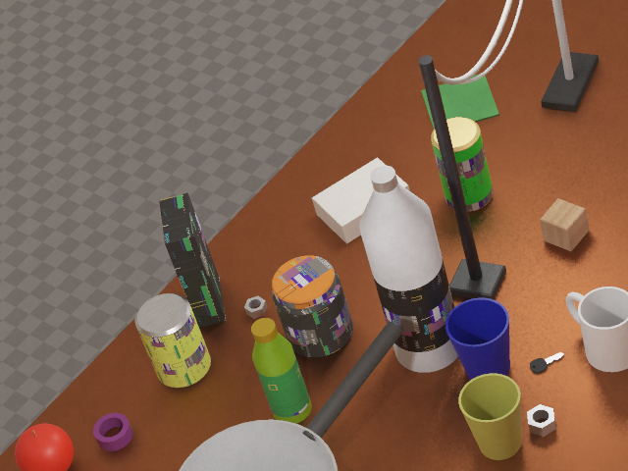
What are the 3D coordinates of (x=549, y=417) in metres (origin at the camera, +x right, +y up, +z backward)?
(0.285, -0.220, -2.403)

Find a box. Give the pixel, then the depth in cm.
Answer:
(191,259), 256.8 cm

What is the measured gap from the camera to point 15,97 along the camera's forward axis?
4577 mm

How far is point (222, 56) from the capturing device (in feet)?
14.820

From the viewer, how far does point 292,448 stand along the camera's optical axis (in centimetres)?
239.2

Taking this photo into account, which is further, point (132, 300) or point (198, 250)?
point (132, 300)

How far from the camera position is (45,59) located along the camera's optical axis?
4.651 metres

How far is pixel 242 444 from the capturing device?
2.392 meters

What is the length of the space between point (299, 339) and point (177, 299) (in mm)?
165

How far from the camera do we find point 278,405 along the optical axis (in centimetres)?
248.2

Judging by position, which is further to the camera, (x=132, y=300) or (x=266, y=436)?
(x=132, y=300)

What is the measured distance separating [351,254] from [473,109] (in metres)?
0.307

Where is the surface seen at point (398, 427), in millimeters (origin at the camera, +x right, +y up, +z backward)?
(105, -238, -2466)

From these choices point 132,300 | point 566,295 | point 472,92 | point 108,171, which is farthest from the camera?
point 108,171

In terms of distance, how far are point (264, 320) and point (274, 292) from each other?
0.106 metres

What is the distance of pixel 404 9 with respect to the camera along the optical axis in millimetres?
4492

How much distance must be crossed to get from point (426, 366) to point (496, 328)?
10.2cm

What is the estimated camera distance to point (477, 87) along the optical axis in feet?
9.401
